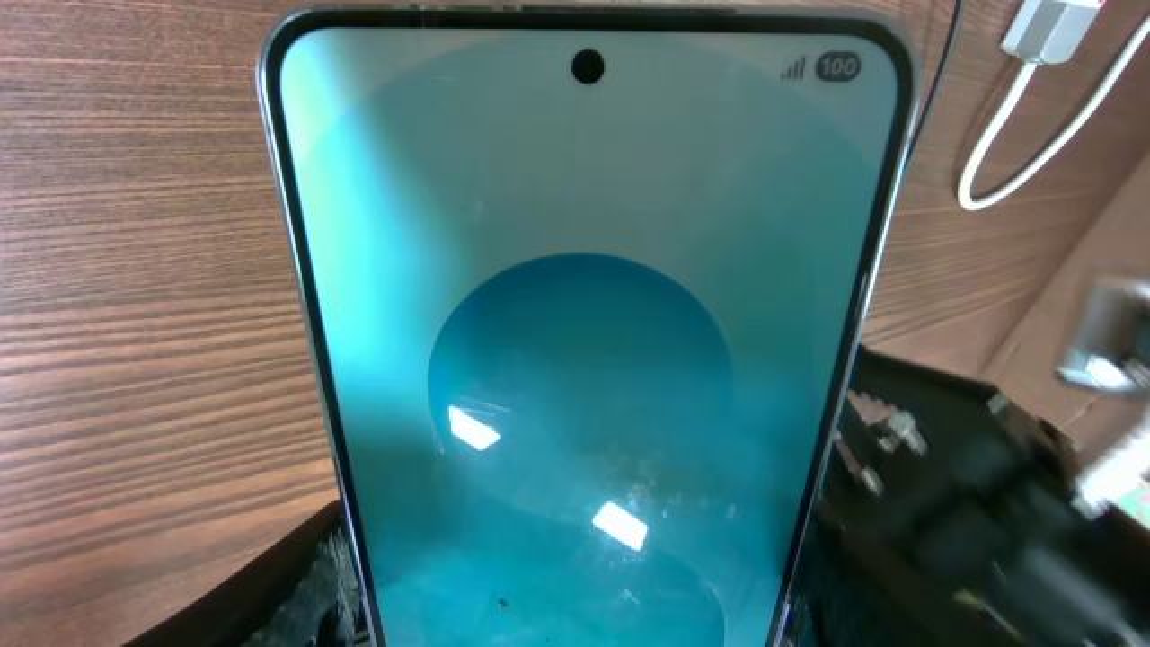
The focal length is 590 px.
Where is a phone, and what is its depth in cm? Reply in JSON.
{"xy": [588, 182], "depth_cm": 7.1}
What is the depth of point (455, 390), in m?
0.083
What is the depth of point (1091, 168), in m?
0.566
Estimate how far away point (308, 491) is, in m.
0.278
